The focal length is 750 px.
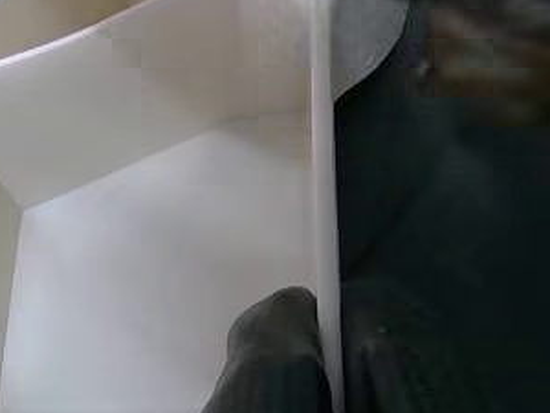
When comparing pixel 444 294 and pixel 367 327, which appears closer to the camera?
pixel 367 327

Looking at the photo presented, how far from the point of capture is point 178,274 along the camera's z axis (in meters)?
0.152

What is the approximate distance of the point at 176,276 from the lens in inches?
5.97

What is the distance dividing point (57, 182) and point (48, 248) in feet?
0.051

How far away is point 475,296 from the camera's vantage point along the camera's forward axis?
0.137 metres

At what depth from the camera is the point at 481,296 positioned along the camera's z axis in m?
0.136

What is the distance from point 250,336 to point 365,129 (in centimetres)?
9.0

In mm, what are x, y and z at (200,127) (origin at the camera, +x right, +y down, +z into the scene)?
(-17, -17, 169)

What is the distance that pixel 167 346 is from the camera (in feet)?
0.467

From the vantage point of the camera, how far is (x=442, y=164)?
0.502 ft

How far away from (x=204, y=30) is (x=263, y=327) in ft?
0.292

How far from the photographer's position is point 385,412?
6.5 cm

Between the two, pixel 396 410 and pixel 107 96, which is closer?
pixel 396 410

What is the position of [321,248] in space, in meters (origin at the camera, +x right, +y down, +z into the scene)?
(0.006, 0.006, 0.101)

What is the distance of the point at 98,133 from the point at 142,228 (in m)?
0.022

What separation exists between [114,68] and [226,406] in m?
0.100

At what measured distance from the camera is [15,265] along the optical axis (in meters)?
0.157

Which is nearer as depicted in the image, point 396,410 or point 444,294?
point 396,410

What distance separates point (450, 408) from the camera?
0.209 ft

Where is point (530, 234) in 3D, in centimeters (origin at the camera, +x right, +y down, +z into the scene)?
(4.9, 0.5, 14.3)
